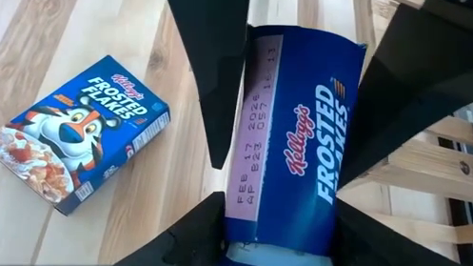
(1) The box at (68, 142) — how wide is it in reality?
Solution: Looks like 7.8 centimetres.
